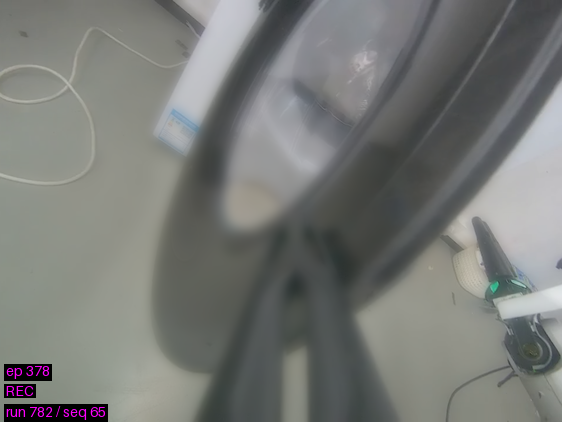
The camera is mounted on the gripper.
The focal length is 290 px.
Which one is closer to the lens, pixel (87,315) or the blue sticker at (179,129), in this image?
The closer one is pixel (87,315).
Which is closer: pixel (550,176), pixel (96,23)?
Should be pixel (96,23).
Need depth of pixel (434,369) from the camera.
It's roughly 1.015 metres from the lens.
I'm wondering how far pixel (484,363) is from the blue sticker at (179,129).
They're about 1.543 metres apart.
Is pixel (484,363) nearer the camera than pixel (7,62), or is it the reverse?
The nearer one is pixel (7,62).
